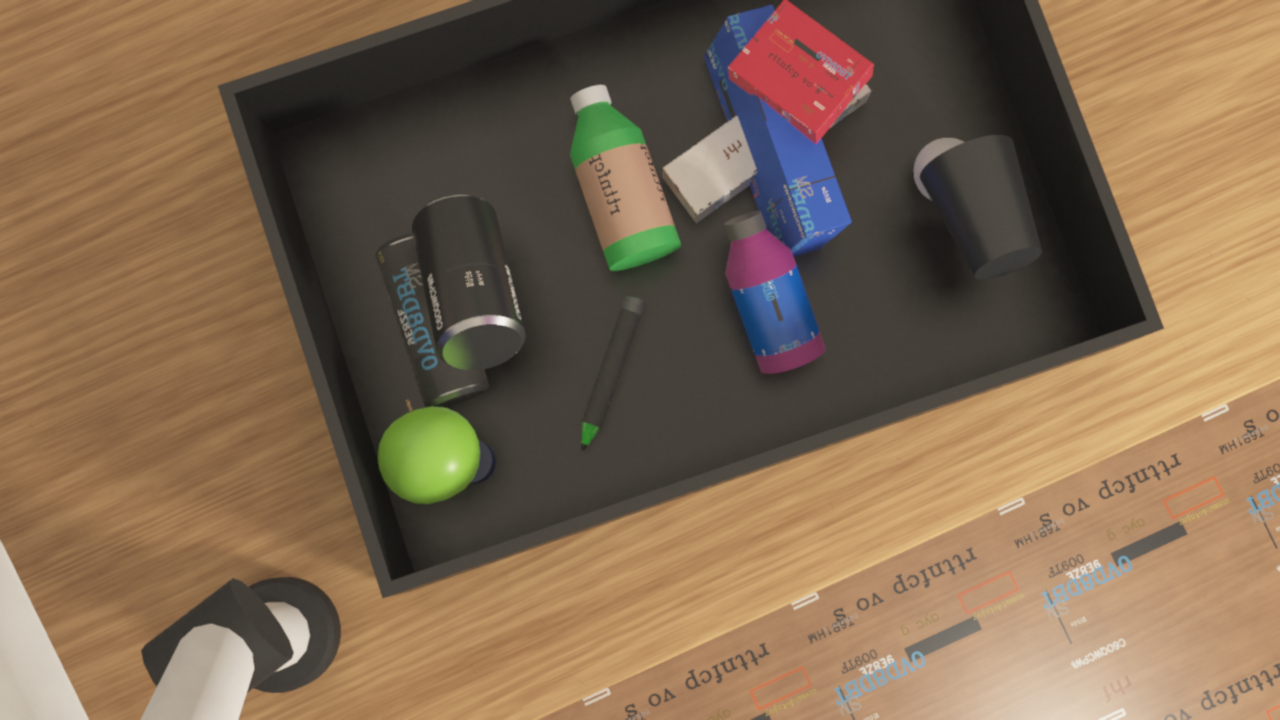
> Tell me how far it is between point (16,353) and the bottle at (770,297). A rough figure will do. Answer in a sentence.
Going straight from point (16,353) to the bottle at (770,297) covers 2 ft.
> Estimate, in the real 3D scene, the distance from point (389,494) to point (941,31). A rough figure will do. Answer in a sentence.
The estimated distance from point (941,31) to point (389,494) is 2 ft.
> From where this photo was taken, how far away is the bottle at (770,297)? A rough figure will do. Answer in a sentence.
The z-distance from the camera to the bottle at (770,297) is 4 ft.
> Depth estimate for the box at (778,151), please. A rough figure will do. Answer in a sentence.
From the lens, the box at (778,151) is about 4 ft away.
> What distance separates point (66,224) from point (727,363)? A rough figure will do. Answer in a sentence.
From point (66,224) to point (727,363) it is 2 ft.
